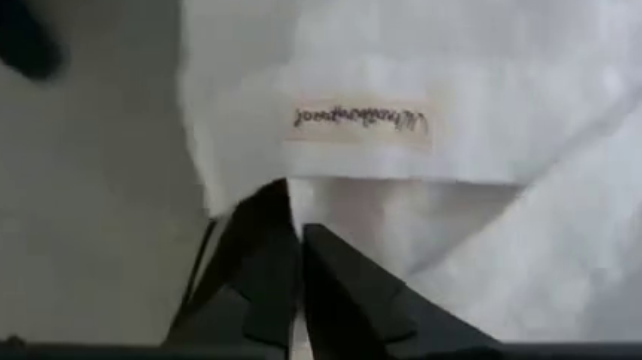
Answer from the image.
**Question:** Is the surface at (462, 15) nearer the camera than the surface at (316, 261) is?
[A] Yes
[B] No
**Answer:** [B] No

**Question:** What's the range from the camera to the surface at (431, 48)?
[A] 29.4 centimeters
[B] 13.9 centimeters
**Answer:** [B] 13.9 centimeters

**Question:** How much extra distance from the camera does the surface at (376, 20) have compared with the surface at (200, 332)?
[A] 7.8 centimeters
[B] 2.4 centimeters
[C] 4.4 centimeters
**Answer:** [A] 7.8 centimeters

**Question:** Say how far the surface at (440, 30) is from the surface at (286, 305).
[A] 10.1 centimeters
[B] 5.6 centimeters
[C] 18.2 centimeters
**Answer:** [A] 10.1 centimeters

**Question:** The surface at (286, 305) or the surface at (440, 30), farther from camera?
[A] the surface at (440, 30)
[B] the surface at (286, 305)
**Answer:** [A] the surface at (440, 30)

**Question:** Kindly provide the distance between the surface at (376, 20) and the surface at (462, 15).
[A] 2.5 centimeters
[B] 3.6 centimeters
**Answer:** [A] 2.5 centimeters

